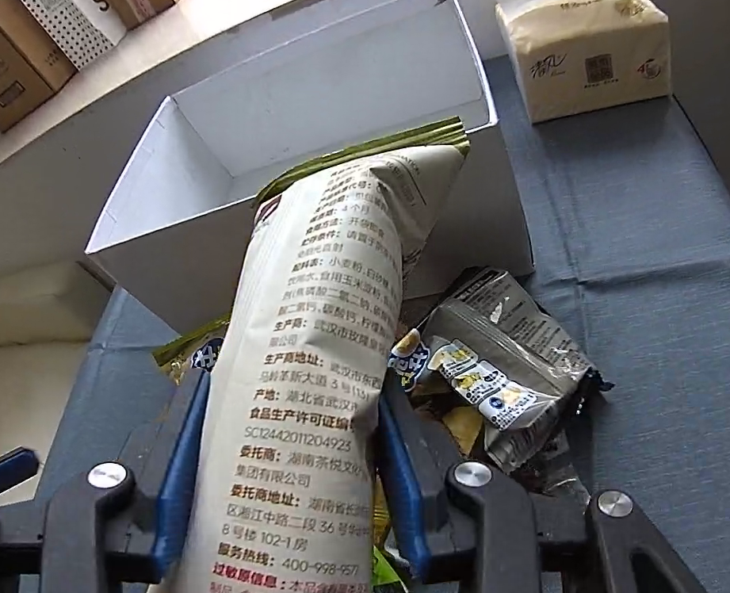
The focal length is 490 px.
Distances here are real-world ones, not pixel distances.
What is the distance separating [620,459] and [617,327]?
7.7 cm

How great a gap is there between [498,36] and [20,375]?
1.166 metres

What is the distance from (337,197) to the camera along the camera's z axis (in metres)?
0.133

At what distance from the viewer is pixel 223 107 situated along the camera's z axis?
1.408 feet

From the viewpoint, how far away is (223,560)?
0.247 ft

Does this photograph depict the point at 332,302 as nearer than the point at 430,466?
No

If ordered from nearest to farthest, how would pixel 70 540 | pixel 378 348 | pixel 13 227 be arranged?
pixel 70 540, pixel 378 348, pixel 13 227

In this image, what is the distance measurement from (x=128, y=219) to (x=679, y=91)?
0.586 meters

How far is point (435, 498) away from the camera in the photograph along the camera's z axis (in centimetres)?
7.8

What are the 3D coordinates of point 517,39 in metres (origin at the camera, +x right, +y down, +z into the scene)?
(0.122, -0.189, 0.320)

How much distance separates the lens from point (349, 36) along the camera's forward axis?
0.368 m

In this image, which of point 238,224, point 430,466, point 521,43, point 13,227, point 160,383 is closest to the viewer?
point 430,466

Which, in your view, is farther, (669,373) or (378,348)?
(669,373)

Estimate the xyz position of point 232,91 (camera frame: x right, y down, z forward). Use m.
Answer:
(-0.120, -0.191, 0.414)

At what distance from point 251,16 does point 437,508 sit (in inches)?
20.01

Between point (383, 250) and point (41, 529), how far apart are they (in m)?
0.103

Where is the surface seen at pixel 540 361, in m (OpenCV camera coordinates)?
(0.084, 0.032, 0.220)

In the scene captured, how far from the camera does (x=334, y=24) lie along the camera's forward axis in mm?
361

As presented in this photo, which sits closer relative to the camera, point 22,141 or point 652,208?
point 652,208

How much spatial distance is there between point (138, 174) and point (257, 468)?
1.175ft

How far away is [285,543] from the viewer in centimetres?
7.8

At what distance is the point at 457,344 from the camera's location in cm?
23.8

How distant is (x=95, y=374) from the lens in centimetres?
41.3
